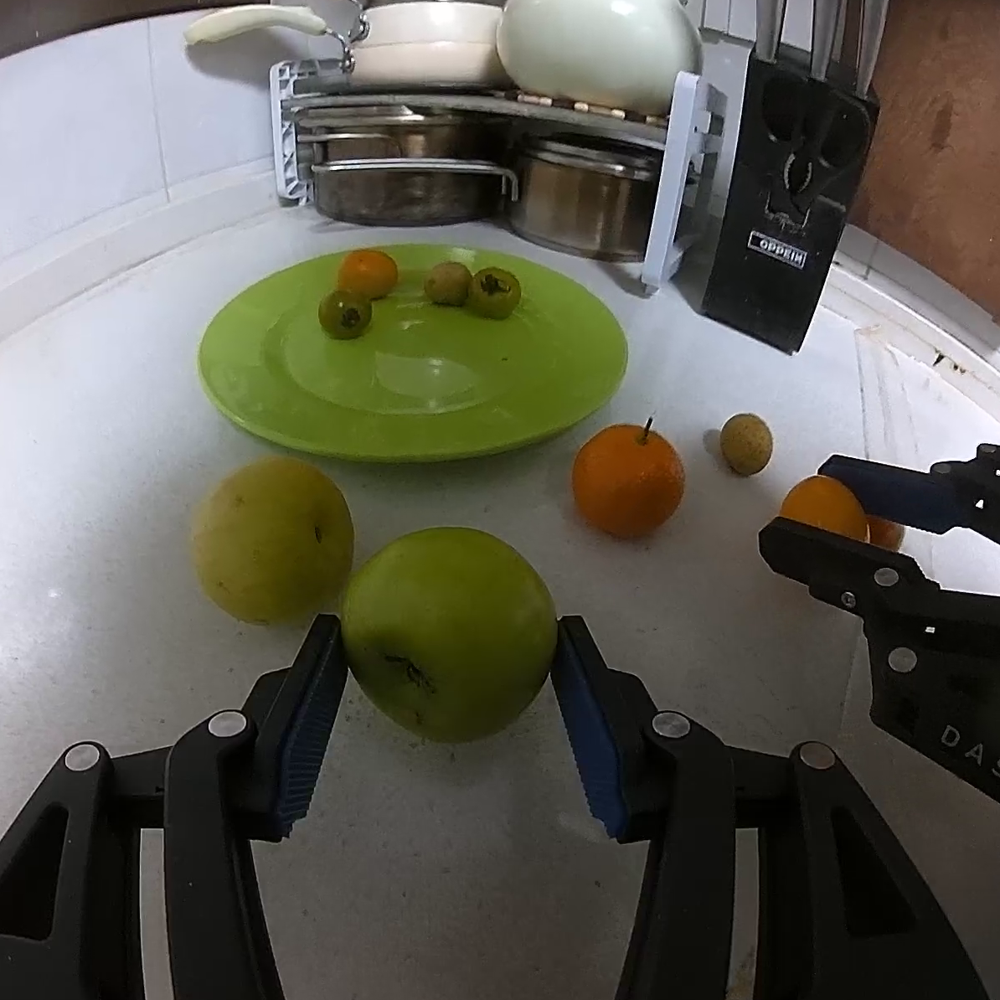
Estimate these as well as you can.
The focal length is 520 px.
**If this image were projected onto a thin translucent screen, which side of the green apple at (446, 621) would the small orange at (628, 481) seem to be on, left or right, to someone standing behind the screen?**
left

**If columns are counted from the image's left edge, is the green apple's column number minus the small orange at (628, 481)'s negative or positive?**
negative

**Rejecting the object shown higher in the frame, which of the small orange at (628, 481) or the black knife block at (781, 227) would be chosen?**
the small orange

